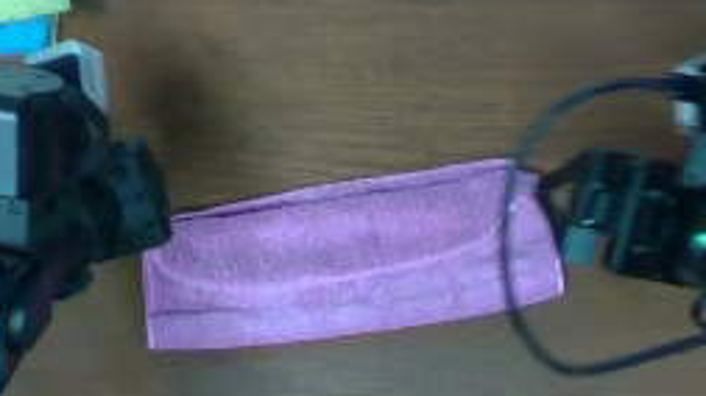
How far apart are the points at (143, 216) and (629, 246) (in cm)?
28.1
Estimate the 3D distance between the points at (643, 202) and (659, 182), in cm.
1.5
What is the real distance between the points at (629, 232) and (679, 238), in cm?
2.7
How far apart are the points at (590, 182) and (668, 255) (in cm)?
5.9
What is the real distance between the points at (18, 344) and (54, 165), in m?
0.105
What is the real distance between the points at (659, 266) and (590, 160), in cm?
7.1
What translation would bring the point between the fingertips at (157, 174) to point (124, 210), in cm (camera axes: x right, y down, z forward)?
-0.7, 3.1, -9.8
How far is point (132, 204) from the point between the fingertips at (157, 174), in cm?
10.5
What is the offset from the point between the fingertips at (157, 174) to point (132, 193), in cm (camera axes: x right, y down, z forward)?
-0.1, 2.1, -10.4
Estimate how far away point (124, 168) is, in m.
0.749
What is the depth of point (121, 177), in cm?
75.2
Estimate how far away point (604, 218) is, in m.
0.717
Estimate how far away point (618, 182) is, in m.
0.715
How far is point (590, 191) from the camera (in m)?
0.712
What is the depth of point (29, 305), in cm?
62.1
